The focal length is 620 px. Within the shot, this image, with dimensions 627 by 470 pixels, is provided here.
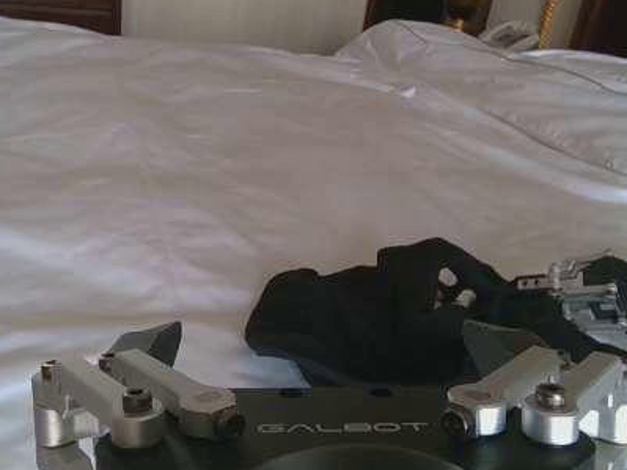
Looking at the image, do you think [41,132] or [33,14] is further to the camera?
[33,14]

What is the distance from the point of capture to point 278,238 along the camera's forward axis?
25.29 inches

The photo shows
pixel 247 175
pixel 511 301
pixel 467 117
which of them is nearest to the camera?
pixel 511 301

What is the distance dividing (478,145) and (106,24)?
233.8 cm

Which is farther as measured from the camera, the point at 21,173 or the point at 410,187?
the point at 410,187

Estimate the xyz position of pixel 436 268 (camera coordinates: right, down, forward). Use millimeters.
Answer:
(97, 25, 497)

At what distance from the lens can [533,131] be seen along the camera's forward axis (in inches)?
47.27

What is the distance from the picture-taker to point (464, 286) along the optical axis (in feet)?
1.655

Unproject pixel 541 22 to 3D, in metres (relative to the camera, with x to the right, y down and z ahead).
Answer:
(0.928, -0.866, 2.495)

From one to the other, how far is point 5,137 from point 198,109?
32.0cm

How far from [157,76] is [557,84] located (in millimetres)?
780

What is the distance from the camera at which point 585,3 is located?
2238 mm

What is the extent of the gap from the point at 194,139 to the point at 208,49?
0.674 meters

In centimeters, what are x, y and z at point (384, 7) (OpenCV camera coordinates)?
(42.8, -138.0, 367.5)

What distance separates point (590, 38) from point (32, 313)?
2.311 meters

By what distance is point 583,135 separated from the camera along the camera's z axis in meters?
1.102

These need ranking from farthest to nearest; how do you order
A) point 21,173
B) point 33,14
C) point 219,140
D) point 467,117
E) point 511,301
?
point 33,14 > point 467,117 > point 219,140 > point 21,173 > point 511,301

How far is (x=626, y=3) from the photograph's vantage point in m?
2.119

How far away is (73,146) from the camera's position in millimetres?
775

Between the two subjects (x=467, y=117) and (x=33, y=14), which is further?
(x=33, y=14)

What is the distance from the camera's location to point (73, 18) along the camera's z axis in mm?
2756

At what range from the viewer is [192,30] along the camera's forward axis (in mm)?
3447

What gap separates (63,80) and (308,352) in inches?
31.94
